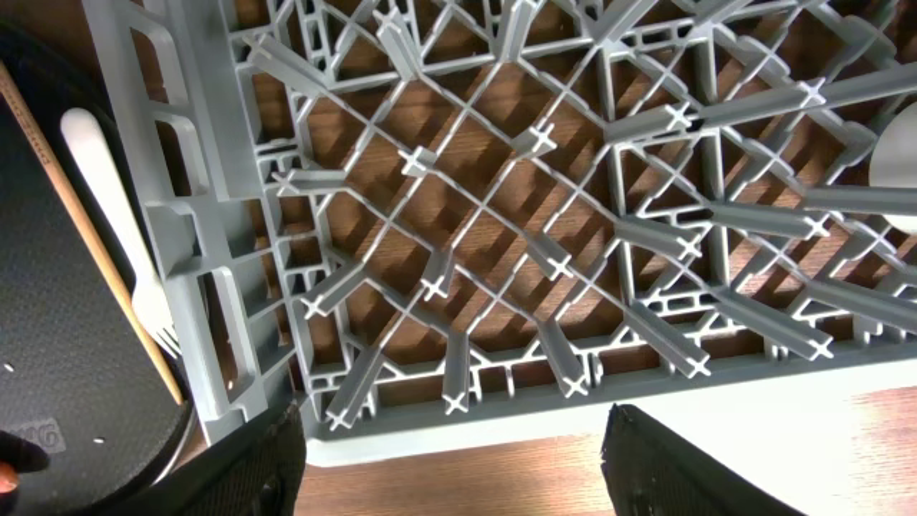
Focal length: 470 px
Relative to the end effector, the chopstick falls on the left.
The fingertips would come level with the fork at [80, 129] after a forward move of 8.3 inches.
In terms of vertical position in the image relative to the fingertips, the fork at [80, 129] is further up.
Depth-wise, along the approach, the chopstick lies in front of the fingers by 8.2 inches.
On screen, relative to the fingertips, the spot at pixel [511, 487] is lower.
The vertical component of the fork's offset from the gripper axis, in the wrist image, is 1.0 inches up.
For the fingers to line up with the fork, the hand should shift 8.9 inches left.
